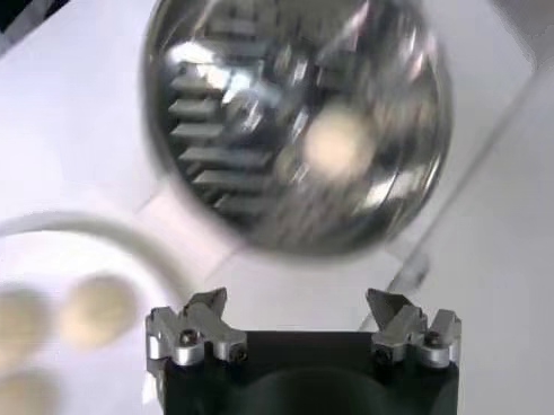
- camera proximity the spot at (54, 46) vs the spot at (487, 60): the spot at (54, 46)
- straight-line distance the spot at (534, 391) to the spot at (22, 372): 810mm
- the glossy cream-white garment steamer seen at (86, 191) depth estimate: not visible
